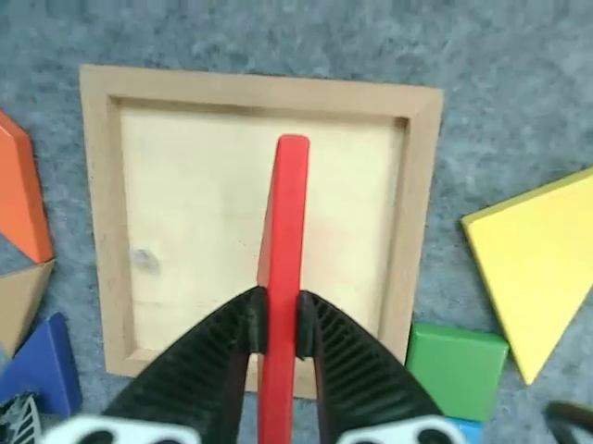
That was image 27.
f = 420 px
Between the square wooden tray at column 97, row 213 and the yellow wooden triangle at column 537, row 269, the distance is 160mm.
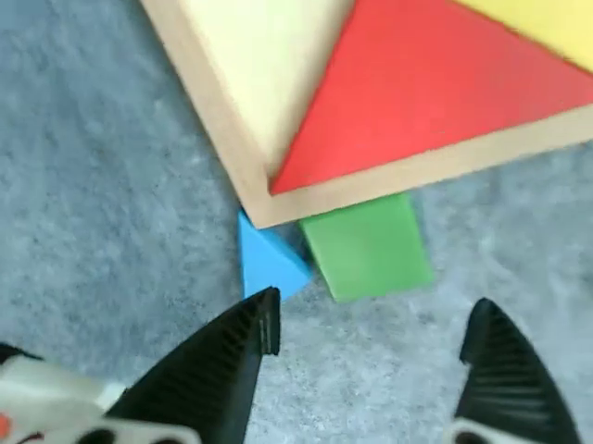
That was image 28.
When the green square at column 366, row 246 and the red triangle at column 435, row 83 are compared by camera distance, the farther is the green square.
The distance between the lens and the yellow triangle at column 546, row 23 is 102mm.
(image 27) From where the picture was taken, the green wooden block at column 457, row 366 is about 160mm away.
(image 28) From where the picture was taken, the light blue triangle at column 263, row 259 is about 145mm away.
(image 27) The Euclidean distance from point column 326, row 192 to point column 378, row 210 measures 20mm.
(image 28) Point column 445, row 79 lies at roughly 110mm from the camera.
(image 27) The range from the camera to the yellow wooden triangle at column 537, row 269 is 147mm.
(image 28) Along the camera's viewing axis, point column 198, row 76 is 118mm out.
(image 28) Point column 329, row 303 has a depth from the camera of 161mm.
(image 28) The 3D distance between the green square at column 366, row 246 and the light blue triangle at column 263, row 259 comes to 36mm.
